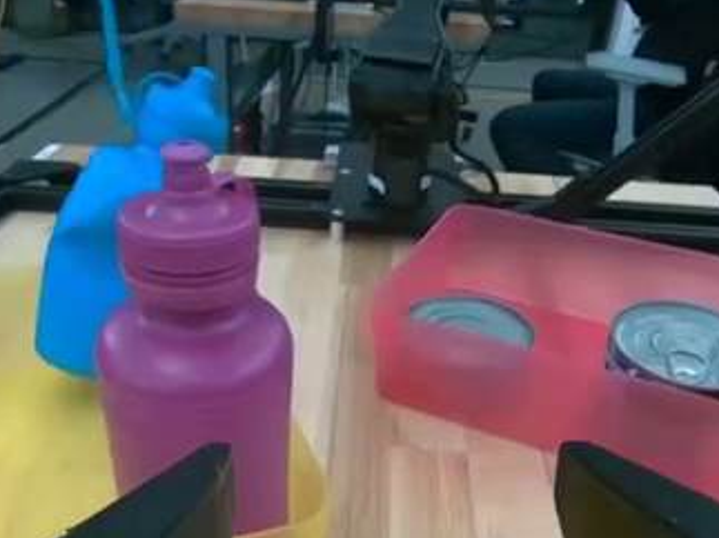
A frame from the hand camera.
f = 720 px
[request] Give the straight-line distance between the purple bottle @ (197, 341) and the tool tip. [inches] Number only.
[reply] 5.8
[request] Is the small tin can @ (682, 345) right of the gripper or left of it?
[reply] right
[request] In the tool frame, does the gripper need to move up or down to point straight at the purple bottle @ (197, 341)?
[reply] down
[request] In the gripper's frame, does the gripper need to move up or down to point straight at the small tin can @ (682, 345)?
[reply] down
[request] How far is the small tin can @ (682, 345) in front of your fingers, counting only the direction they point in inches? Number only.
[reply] 11.2
